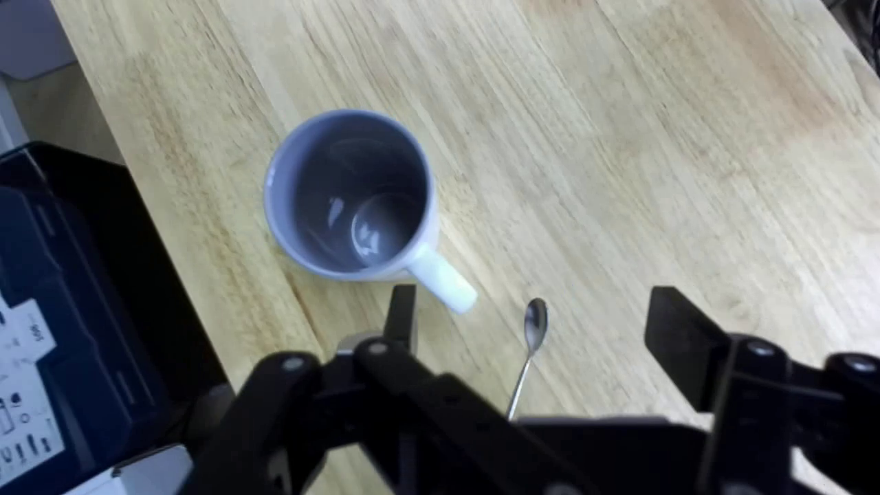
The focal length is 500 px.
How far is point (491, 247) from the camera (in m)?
0.364
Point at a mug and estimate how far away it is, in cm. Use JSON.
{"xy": [349, 200], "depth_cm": 34.6}
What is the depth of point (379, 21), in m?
0.392
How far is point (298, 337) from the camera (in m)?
0.368
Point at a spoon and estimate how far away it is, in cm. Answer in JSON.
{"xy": [536, 310], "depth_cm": 35.6}
